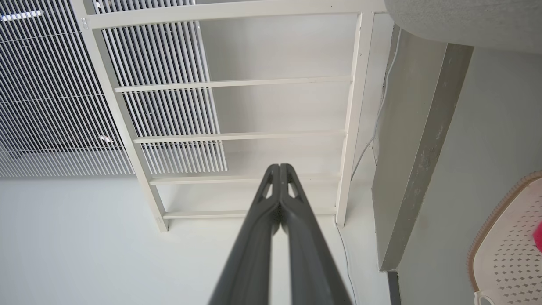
Operator: Is the spot at pixel (x=365, y=141) farther from the camera than the spot at pixel (x=482, y=239), or is it the other way around? Answer in a sentence.
Robot: Of the spot at pixel (x=365, y=141) and the spot at pixel (x=482, y=239), the one farther from the camera is the spot at pixel (x=365, y=141).
Operator: From the camera, how far is the spot at pixel (x=77, y=187) (m)? Round it. Answer in a sentence.
Robot: The spot at pixel (x=77, y=187) appears at a camera distance of 1.11 m.
Operator: Can you tell how far the spot at pixel (x=107, y=235) is from the camera (m)? Round it. Answer in a sentence.
Robot: From the look of it, the spot at pixel (x=107, y=235) is 1.03 m from the camera.
Operator: Where along the depth axis is the spot at pixel (x=162, y=247), counting from the camera (m)? Round it. Answer in a sentence.
Robot: From where the picture was taken, the spot at pixel (x=162, y=247) is about 1.01 m away.
Operator: How far apart are the spot at pixel (x=482, y=239) and the spot at pixel (x=162, y=247) in real space, point to point (m)? Round it. Answer in a sentence.
Robot: Measured in 3D, the distance from the spot at pixel (x=482, y=239) to the spot at pixel (x=162, y=247) is 1.14 m.
